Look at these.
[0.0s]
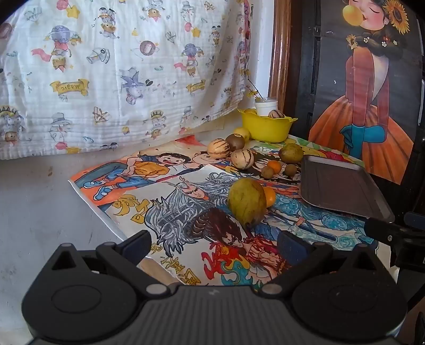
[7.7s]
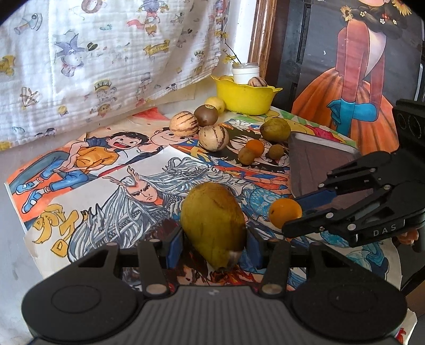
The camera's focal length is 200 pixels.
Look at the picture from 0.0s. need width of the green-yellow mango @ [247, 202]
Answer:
5.0 cm
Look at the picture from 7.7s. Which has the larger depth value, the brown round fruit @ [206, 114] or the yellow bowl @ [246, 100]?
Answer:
the yellow bowl
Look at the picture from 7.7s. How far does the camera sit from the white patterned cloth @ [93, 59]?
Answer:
21.4 cm
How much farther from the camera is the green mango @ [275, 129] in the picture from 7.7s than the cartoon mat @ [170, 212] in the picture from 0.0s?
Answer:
13.3 cm
